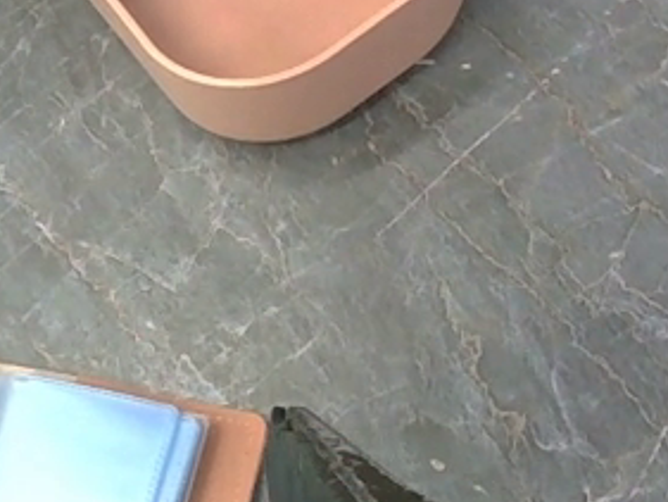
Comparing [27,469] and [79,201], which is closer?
[27,469]

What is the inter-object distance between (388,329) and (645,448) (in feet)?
0.231

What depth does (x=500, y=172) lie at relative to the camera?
0.310 meters

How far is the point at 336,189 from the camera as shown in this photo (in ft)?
1.029

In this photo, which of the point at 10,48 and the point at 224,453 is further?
the point at 10,48

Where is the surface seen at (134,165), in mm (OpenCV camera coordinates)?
(-64, -27, 325)

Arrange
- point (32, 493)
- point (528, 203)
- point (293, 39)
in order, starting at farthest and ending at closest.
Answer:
point (293, 39) → point (528, 203) → point (32, 493)

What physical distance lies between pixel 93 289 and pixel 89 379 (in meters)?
0.029

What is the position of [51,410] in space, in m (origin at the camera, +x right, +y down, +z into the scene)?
(-0.081, 0.046, 0.285)

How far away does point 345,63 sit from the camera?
28.7 cm

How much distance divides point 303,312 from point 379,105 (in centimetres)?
6.8

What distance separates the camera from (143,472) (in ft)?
0.896

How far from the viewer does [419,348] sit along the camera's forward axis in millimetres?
294

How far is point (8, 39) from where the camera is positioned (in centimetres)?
35.0

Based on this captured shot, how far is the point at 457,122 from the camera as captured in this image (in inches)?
12.51

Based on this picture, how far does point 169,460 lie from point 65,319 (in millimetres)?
62

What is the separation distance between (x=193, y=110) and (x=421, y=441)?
113 millimetres

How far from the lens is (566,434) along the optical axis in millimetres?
281

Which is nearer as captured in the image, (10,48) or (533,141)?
(533,141)

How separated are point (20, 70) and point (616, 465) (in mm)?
222

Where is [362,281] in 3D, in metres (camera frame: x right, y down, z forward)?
(0.007, 0.009, 0.302)

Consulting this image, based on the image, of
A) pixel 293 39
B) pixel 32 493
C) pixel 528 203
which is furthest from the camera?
pixel 293 39

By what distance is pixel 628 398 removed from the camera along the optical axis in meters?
0.283
